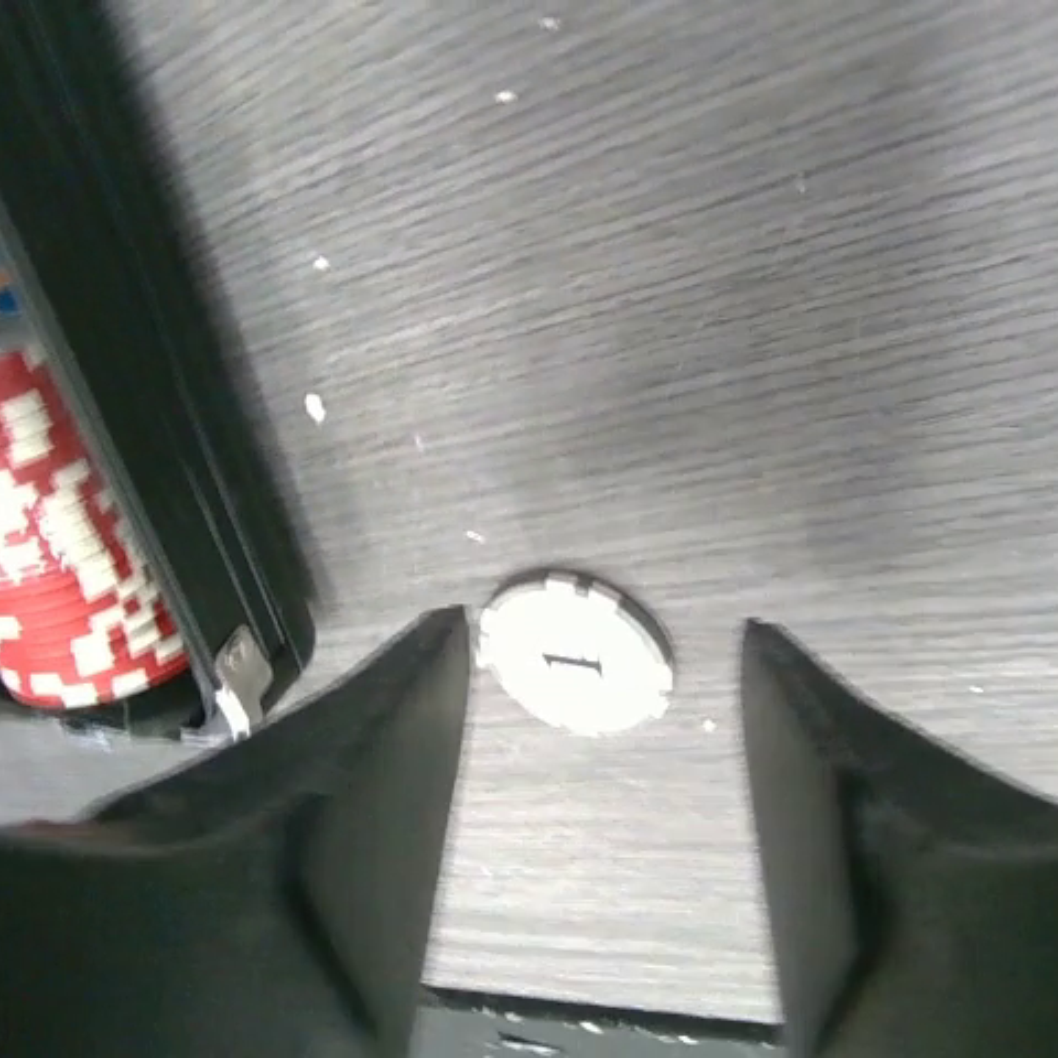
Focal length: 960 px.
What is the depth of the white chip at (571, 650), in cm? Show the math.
Real size ≈ 4.1 cm
Endpoints: (492, 595), (662, 713)
Size in the image = √((662 - 492)² + (713 - 595)²) = 207 px
Depth = focal length × real size / size in the image = 960 × 4.1 / 207 = 19.0 cm
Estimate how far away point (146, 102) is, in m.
0.15
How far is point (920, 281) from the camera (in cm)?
12.8
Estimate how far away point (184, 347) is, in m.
0.16
